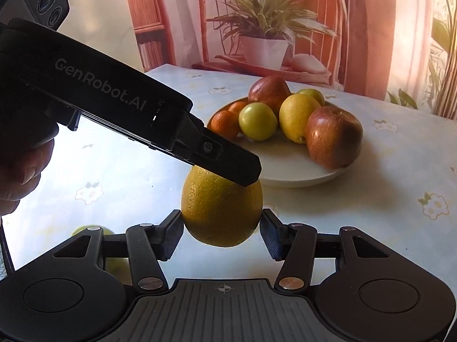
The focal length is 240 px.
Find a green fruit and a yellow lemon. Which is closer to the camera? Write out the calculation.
Green fruit: at (258, 120), depth ≈ 27.5 cm
Yellow lemon: at (220, 211), depth ≈ 11.5 cm
Compare the depths: 11.5 < 27.5
Closer to the camera: yellow lemon
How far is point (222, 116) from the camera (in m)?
0.29
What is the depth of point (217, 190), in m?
0.12
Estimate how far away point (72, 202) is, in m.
0.26
